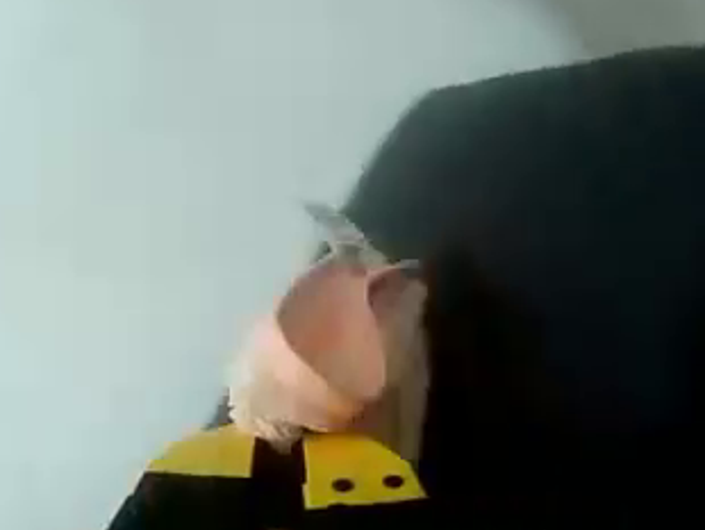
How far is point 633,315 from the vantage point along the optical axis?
5.00 inches

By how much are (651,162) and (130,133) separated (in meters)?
0.470

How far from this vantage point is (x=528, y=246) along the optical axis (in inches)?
7.47

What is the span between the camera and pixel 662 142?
141 millimetres

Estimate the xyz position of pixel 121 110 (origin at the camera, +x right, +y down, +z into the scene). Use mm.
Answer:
(-241, -160, 442)

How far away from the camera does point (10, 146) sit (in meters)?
0.424

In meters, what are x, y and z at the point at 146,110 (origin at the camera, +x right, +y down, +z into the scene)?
(-0.213, -0.159, 0.448)

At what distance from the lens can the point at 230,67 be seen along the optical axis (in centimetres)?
45.4

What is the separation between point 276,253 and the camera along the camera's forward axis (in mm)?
524

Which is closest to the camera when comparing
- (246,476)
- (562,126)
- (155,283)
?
(246,476)

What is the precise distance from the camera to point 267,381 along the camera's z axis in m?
0.120

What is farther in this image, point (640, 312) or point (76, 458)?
point (76, 458)

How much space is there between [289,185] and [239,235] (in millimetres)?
77

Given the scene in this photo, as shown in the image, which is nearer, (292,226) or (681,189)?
(681,189)

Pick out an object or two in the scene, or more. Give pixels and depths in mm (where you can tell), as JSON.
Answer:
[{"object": "towel", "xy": [326, 330]}, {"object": "white table", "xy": [67, 46], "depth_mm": 407}]

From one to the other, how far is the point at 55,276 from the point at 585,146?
1.756 ft

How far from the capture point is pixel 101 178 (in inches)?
18.08

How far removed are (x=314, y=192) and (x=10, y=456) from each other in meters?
0.592
